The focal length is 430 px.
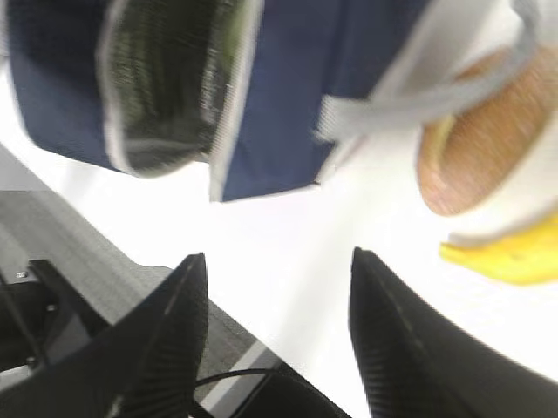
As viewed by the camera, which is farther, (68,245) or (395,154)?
(68,245)

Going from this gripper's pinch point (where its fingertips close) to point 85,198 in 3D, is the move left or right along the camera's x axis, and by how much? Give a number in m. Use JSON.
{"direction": "left", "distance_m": 0.255}

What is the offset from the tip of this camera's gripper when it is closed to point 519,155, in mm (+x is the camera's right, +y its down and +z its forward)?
(134, -46, 119)

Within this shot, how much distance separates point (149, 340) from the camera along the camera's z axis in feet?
0.25

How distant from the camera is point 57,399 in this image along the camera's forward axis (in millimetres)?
59

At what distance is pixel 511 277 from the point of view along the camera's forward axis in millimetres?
263

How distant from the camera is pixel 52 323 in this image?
52.1 centimetres

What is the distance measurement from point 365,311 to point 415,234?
0.24 m

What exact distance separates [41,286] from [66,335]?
73mm

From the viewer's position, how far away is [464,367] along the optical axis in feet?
0.22

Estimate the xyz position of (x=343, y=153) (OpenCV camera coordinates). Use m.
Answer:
(0.053, -0.033, 0.357)

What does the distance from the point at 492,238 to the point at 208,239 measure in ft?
0.87

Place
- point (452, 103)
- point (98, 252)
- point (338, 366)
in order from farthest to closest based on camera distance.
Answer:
1. point (98, 252)
2. point (338, 366)
3. point (452, 103)

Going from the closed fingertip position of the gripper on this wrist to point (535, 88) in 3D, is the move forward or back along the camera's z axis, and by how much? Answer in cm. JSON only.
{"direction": "forward", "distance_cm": 11.8}

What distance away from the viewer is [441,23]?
0.32 metres

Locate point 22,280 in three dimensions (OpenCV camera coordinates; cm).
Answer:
(-33.0, 11.3, 55.1)

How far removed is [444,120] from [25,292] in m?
0.50

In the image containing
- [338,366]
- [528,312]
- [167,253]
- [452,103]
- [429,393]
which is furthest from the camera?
[167,253]

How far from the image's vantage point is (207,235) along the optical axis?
44.7 cm

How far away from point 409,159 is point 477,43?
93 mm

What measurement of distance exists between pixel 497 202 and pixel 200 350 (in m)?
0.26

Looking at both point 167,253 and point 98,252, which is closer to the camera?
point 167,253

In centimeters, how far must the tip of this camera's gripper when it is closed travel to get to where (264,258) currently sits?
28.8

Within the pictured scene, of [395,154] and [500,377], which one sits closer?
[500,377]

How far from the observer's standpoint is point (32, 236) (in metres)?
2.04

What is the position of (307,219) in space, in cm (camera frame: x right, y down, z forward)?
(2.3, 2.4, 38.1)

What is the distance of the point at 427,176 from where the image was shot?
0.27m
